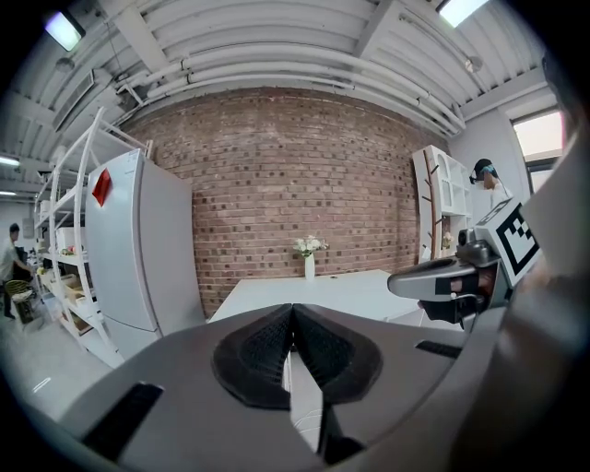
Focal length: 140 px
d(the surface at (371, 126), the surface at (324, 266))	1527 mm
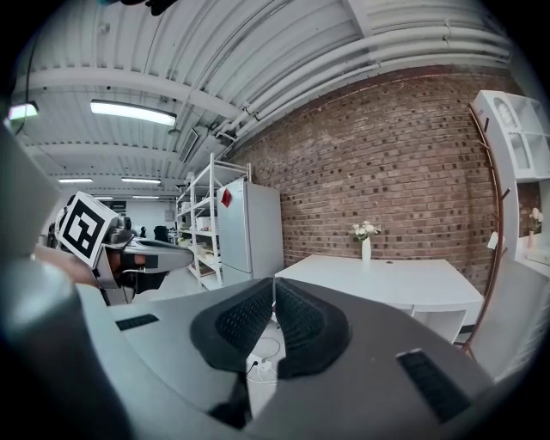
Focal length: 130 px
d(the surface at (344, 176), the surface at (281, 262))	1149 mm
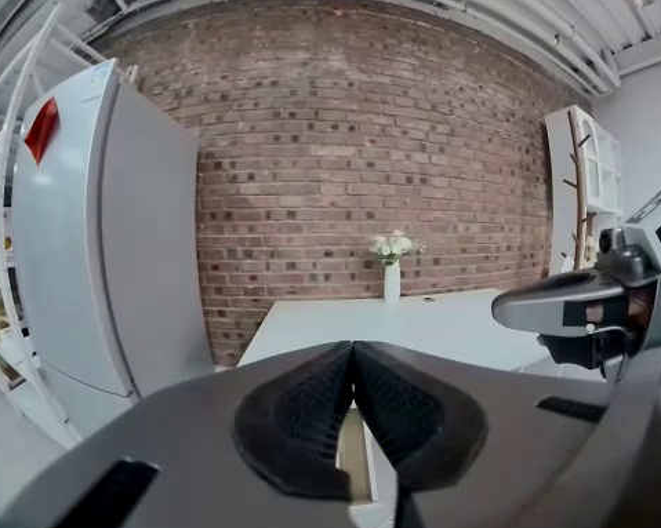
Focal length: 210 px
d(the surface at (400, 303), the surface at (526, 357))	559 mm
